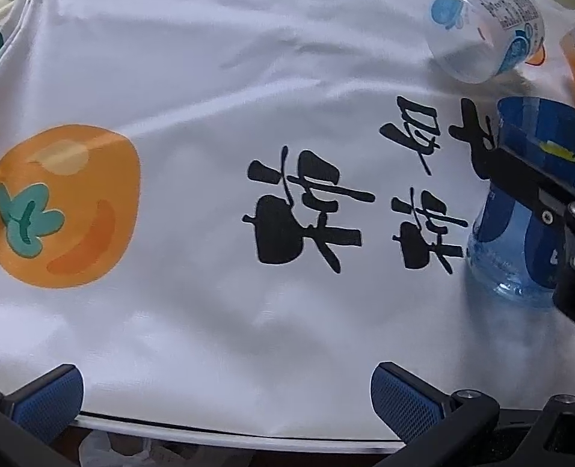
The range from the camera to point (x=172, y=1) is 26.3 cm.
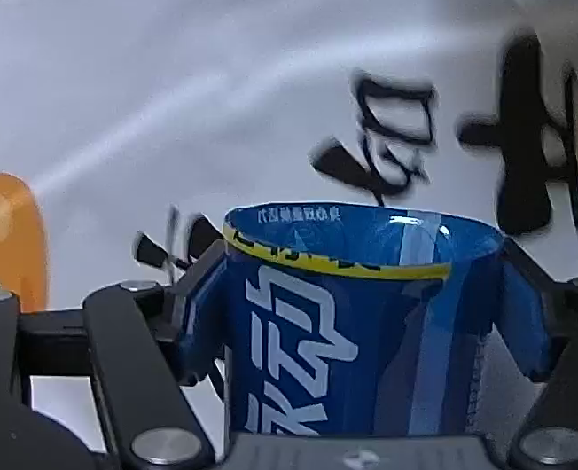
The range from the camera to point (x=104, y=33) is 26.3 cm.
